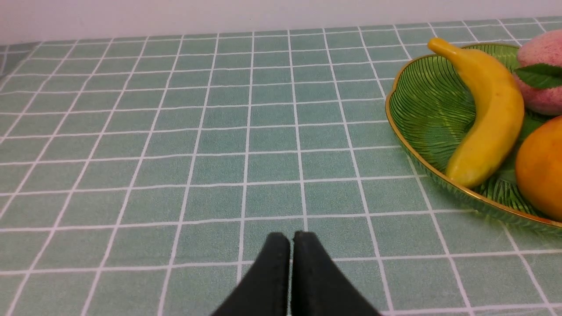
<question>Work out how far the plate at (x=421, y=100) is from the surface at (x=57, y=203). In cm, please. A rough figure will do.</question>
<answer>33</answer>
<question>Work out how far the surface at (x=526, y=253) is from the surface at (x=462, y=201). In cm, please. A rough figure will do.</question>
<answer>5</answer>
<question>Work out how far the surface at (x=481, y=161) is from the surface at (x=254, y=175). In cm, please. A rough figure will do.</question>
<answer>17</answer>
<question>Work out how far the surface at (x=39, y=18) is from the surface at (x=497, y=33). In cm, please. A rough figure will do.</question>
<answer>59</answer>
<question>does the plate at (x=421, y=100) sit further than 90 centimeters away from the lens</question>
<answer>No</answer>
